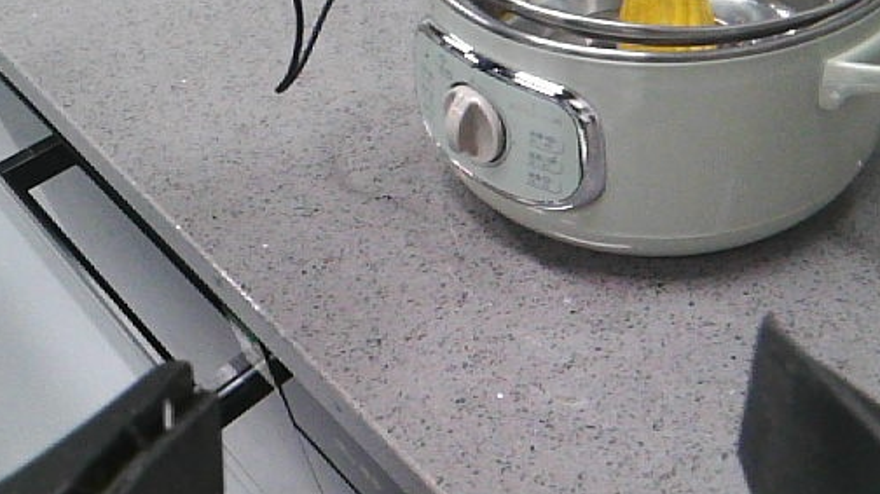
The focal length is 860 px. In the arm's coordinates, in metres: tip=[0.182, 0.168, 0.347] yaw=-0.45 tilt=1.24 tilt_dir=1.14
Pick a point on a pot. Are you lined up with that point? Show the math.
Pot: at (692, 159)
Spot straight below the gripper: below the picture
Gap right in the picture ≈ 0.085 m
Gap up in the picture ≈ 0.220 m
Picture right, in the arm's axes = (cos(yaw), sin(yaw)) = (cos(-0.45), sin(-0.45)) = (0.900, -0.435)
Picture up, in the arm's axes = (-sin(yaw), cos(yaw)) = (0.435, 0.900)
Move = gap right · picture right + gap up · picture up = 0.085 · (0.900, -0.435) + 0.220 · (0.435, 0.900) = (0.172, 0.161) m
New position = tip + move = (0.182, 0.168) + (0.172, 0.161) = (0.354, 0.329) m
Distance to move = √(0.172² + 0.161²) = 0.236 m
Lined up (within 0.02 m)? 0.236 ≥ 0.02, so no
